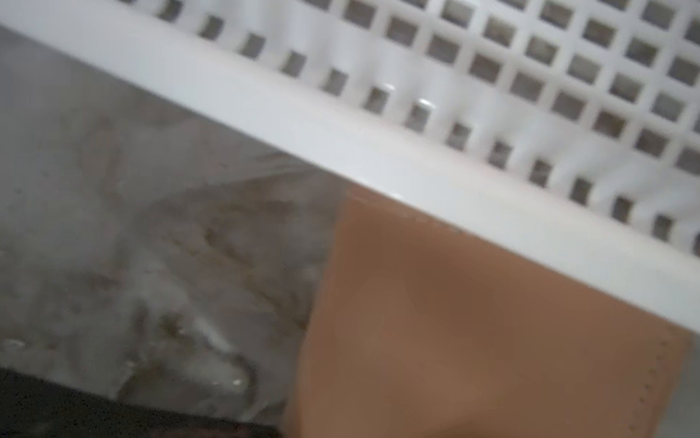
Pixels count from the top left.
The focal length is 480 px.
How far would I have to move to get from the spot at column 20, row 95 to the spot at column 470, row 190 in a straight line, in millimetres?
Estimated: 110 millimetres.
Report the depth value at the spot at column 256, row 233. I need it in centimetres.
Its depth is about 11.6 centimetres.
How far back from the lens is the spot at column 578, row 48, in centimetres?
The depth is 9.6 centimetres.
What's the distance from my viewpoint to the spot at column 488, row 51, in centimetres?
10.0 centimetres, roughly.
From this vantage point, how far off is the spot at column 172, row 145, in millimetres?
It's 118 millimetres away.
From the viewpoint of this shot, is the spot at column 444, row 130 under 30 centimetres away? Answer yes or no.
yes
